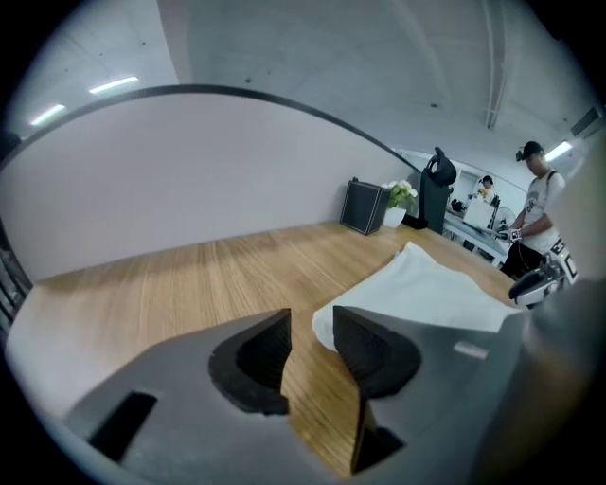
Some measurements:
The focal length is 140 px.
Question: closer to camera: the point at (x=382, y=243) or the point at (x=187, y=152)?
[A] the point at (x=187, y=152) [B] the point at (x=382, y=243)
Answer: [A]

Question: I'm wondering how far the point at (x=297, y=332) is from the point at (x=252, y=174).
[A] 49cm [B] 24cm
Answer: [B]

Question: What's the distance to the point at (x=204, y=177) from the camera position?
[A] 19cm [B] 6cm [C] 32cm [D] 11cm
Answer: [A]

